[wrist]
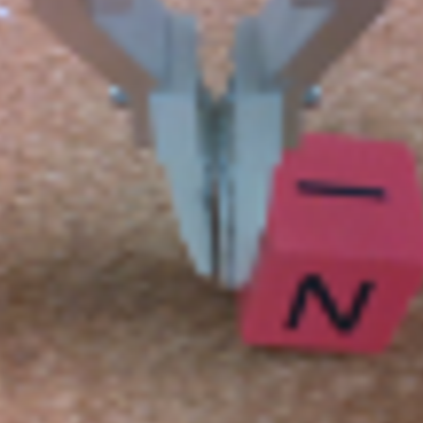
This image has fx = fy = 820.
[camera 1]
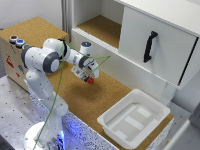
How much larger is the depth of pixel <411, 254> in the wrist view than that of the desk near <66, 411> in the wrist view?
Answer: 4.1 centimeters
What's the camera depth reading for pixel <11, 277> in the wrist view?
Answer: 20.5 centimeters
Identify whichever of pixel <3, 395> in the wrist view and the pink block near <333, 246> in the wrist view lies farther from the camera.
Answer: the pink block near <333, 246> in the wrist view
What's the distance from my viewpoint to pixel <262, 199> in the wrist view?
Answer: 22.8 centimeters
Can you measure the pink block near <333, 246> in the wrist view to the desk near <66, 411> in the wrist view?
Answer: 8.5 centimeters
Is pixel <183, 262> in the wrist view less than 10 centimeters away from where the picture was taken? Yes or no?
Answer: no
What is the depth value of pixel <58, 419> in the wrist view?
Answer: 18.0 centimeters
